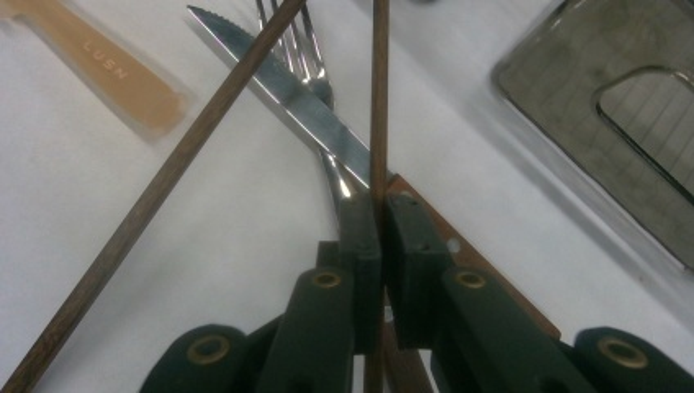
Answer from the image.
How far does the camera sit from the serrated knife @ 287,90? 15.0 cm
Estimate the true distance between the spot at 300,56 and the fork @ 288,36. 1.0 cm
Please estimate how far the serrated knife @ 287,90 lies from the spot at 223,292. 8.5 cm
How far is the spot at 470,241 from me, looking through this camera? 15.8 cm
